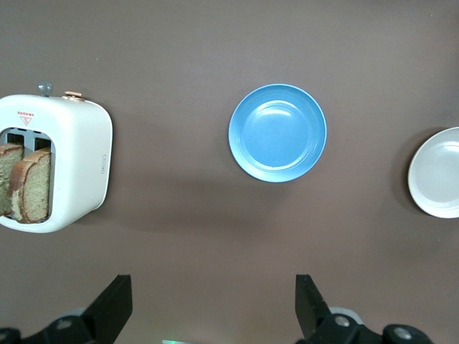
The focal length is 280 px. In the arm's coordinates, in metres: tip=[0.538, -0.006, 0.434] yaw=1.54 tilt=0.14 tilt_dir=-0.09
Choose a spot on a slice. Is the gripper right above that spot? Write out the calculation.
Slice: at (29, 179)
Where the gripper would land: (228, 157)
Gap right in the picture ≈ -0.282 m
Gap up in the picture ≈ 0.008 m, after correcting for the viewing angle (in raw pixels, the point is below the landing spot)
Picture right, in the arm's axes = (cos(yaw), sin(yaw)) = (cos(1.54), sin(1.54)) = (0.031, 1.000)
Picture up, in the arm's axes = (-sin(yaw), cos(yaw)) = (-1.000, 0.031)
Move = gap right × picture right + gap up × picture up = -0.282 × (0.031, 1.000) + 0.008 × (-1.000, 0.031) = (-0.017, -0.282) m
Target = tip + move = (0.538, -0.006) + (-0.017, -0.282) = (0.521, -0.288) m
Length of the move = √((-0.017)² + (-0.282)²) = 0.283 m
Lined up (within 0.02 m)? 0.283 ≥ 0.02, so no
